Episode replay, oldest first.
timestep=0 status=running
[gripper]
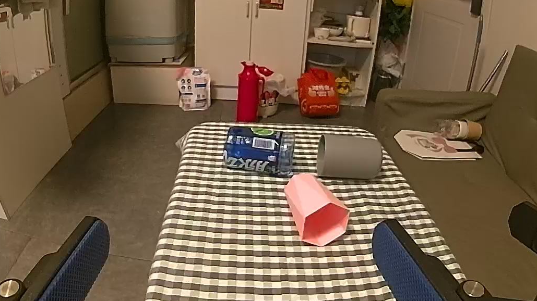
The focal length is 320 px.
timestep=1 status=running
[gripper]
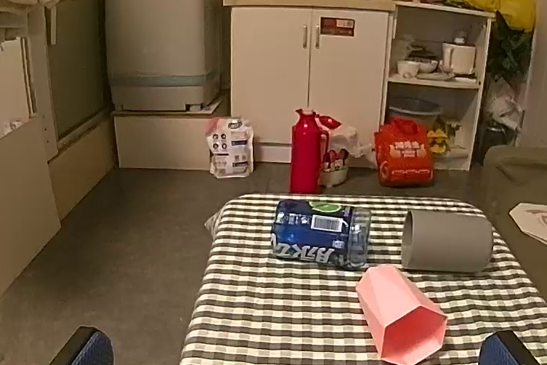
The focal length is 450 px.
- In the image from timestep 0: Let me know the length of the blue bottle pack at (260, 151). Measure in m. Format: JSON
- {"value_m": 0.112}
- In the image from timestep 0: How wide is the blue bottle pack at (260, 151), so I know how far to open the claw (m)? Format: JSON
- {"value_m": 0.073}
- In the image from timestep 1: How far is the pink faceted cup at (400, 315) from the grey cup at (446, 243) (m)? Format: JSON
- {"value_m": 0.162}
